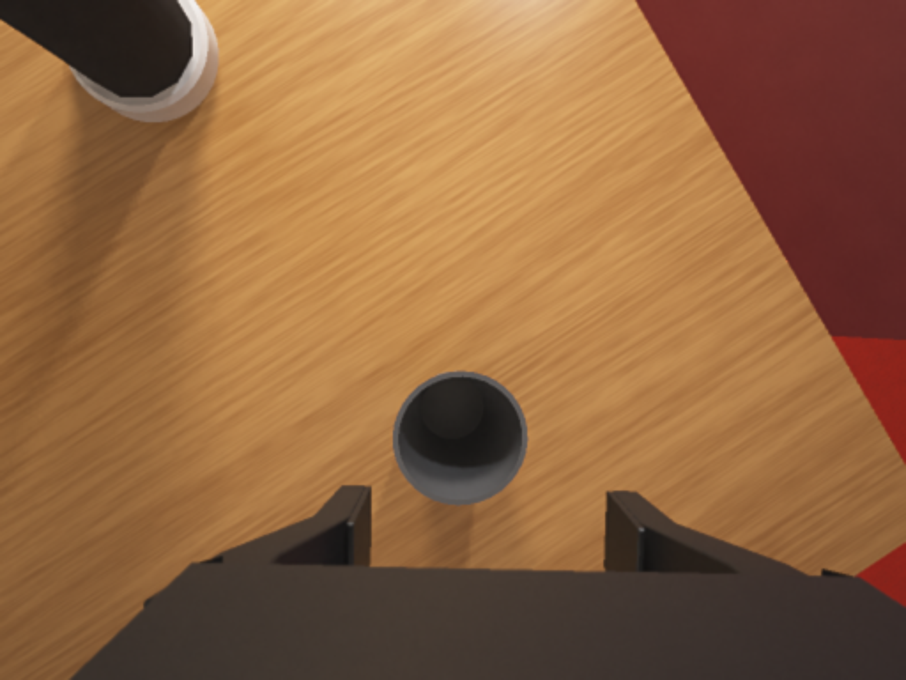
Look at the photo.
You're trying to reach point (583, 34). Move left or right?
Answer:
right
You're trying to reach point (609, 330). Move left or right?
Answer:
right
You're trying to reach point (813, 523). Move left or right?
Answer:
right
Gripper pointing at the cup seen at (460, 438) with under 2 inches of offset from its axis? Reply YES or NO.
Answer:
YES
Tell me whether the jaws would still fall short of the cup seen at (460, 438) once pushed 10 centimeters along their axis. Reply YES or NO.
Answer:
YES
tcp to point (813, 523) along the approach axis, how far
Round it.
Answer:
24 centimeters
